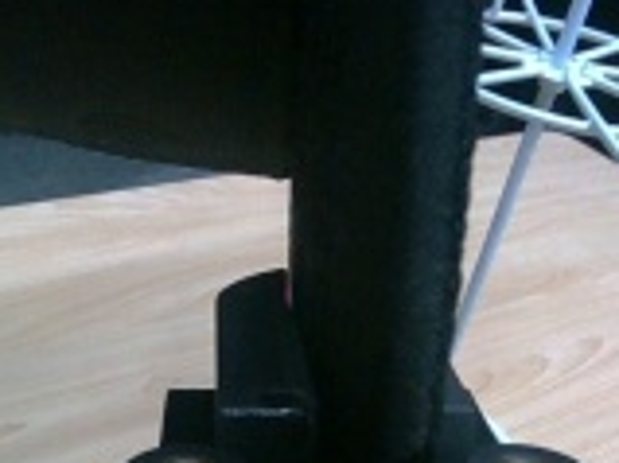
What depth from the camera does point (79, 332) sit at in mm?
444

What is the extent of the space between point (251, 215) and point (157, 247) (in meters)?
0.079

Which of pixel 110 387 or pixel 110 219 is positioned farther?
pixel 110 219

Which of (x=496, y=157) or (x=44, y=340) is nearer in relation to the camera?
(x=44, y=340)

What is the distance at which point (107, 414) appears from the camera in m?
0.395

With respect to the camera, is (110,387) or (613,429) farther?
(613,429)

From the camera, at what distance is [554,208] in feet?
2.213

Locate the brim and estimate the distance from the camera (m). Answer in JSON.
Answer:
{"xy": [367, 297], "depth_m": 0.065}

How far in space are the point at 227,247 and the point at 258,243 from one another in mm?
22

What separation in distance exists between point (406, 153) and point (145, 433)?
354 millimetres

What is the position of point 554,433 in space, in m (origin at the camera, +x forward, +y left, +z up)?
(0.447, -0.127, -0.107)

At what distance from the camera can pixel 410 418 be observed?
6.9 centimetres

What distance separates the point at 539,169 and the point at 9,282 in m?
0.452

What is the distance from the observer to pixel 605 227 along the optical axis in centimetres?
66.0

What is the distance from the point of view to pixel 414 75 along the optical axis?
58 mm

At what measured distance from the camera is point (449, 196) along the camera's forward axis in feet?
0.204

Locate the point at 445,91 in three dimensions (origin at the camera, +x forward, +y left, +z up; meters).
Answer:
(0.059, -0.009, 0.009)

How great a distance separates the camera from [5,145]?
1.874 m
